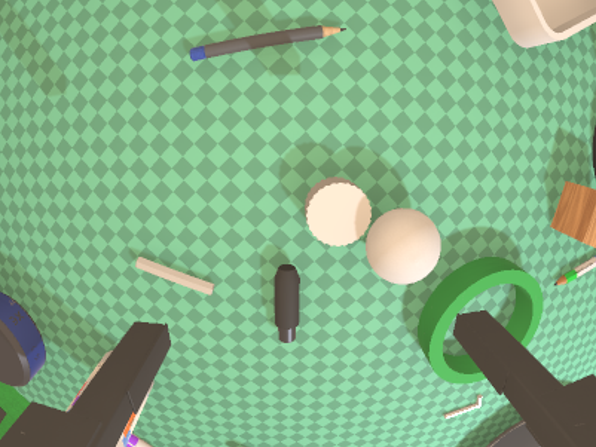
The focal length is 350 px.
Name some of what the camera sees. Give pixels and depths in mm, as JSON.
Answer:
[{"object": "cap", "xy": [338, 211], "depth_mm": 183}, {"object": "ball", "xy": [403, 245], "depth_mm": 168}, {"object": "cube", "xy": [587, 216], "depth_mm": 177}, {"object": "pen", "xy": [262, 40], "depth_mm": 165}, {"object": "plug", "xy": [287, 302], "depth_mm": 202}]

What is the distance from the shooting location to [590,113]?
0.19m

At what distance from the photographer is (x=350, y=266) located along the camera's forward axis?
214mm

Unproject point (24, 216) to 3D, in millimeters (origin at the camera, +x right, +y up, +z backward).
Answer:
(-199, 0, -197)

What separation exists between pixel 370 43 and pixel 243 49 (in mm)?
73

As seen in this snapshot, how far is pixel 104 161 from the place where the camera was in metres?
0.19

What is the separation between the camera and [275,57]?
0.17 m

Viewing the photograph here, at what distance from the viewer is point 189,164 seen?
191 millimetres

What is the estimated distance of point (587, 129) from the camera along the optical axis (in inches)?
7.59

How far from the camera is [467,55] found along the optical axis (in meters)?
0.18

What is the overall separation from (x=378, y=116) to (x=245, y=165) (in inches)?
3.20

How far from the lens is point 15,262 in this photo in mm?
207

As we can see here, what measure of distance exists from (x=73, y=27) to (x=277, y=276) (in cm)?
20.6

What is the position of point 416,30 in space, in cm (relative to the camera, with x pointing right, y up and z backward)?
(7.1, 11.2, -17.2)
